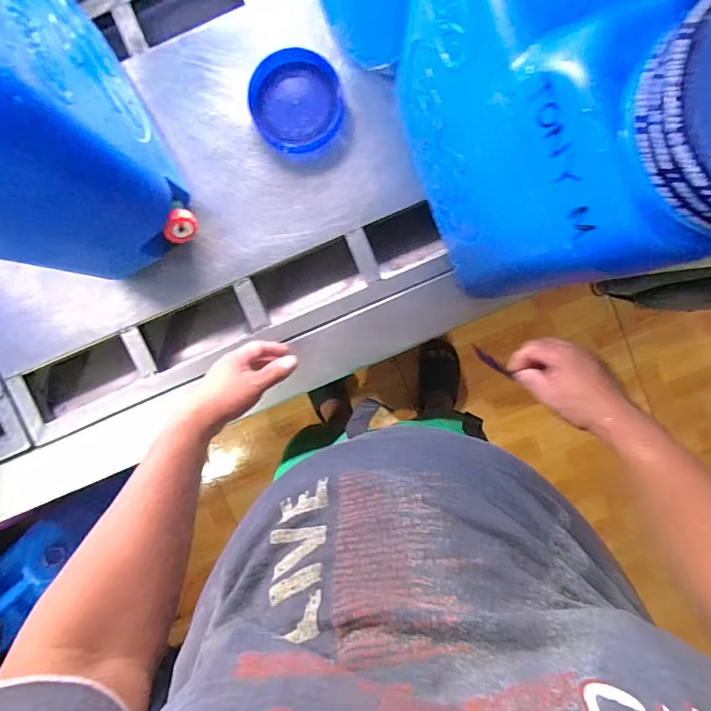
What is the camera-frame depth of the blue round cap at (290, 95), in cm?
61.7
